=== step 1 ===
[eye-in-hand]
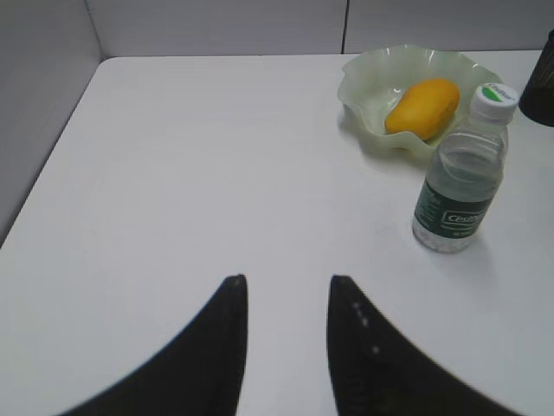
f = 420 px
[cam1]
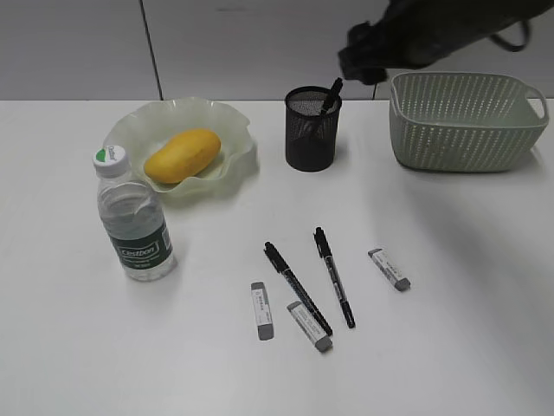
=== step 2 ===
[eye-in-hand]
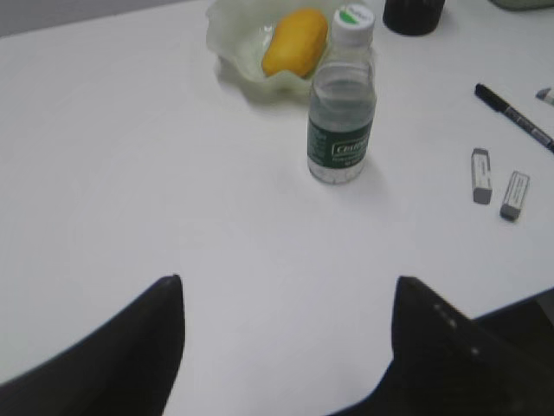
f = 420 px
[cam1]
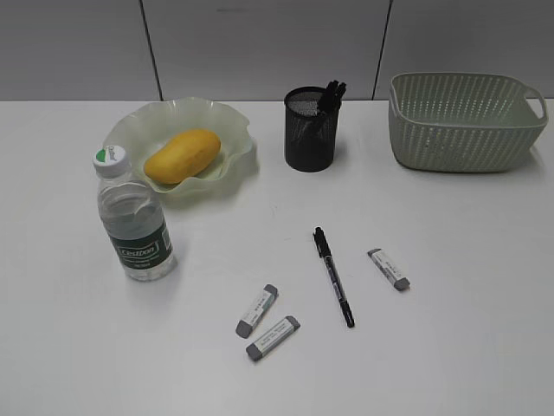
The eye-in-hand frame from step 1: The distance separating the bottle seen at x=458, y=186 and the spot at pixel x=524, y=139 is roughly 25.1 cm.
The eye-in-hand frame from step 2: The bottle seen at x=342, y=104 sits 35.5 cm from the camera.
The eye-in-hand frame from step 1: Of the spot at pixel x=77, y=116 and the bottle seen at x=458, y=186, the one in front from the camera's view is the bottle seen at x=458, y=186.
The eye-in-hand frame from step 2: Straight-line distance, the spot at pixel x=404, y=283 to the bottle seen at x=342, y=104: 26.2 cm.
